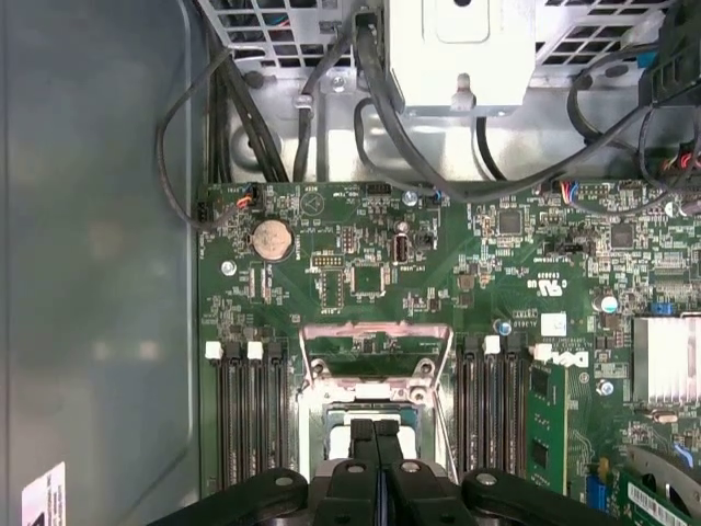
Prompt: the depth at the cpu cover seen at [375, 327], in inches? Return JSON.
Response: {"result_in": 8.9}

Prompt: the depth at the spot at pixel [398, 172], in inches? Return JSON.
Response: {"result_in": 9.3}

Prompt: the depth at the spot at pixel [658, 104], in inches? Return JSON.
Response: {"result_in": 6.9}

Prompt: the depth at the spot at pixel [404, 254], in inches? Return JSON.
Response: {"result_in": 8.4}

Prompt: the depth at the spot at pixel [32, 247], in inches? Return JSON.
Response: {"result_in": 4.2}

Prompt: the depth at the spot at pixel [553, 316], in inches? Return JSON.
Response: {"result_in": 8.8}

